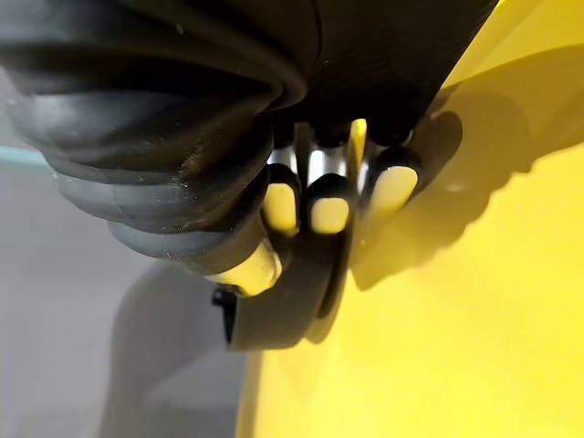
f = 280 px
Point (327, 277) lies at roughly 13.7 cm from the camera.
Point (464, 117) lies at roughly 12.9 cm from the camera.
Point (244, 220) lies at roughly 6.8 cm from the camera.
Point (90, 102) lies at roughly 4.2 cm from the camera.
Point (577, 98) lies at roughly 8.9 cm from the camera.
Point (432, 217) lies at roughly 13.3 cm from the camera.
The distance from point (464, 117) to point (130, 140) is 14.2 cm.
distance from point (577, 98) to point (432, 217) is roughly 6.4 cm
